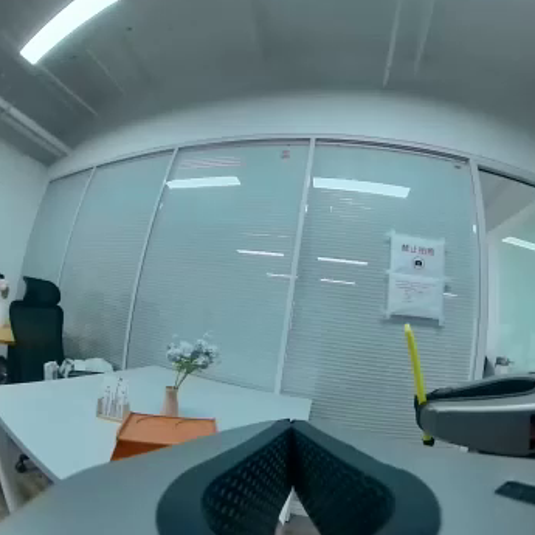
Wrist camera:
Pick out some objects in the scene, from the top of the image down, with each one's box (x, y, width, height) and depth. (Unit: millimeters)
white paper sign: [386, 233, 59, 90]; 1254 mm
flower vase: [160, 386, 18, 31]; 652 mm
orange box: [112, 412, 105, 49]; 457 mm

